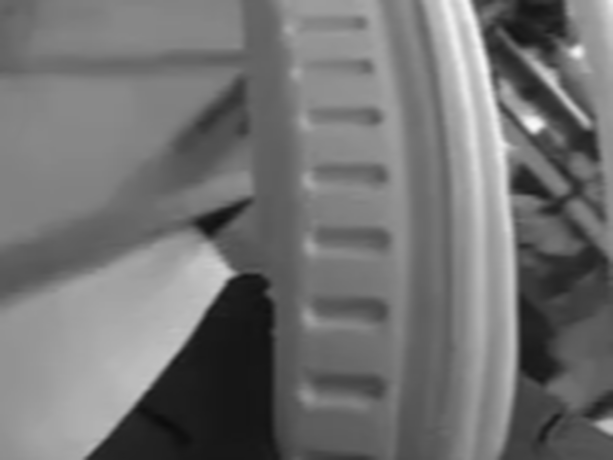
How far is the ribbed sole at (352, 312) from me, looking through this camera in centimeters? 7.2
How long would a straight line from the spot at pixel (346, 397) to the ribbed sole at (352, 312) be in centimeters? 0.6
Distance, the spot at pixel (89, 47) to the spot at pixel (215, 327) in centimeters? 312.4
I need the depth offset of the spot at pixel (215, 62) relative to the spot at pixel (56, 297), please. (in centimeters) 362.1
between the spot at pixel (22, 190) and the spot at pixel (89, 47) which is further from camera spot at pixel (89, 47)
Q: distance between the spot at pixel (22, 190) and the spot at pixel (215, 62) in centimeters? 177.8
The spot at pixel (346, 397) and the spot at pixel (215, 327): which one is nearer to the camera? spot at pixel (346, 397)
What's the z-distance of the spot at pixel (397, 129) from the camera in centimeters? 7.5
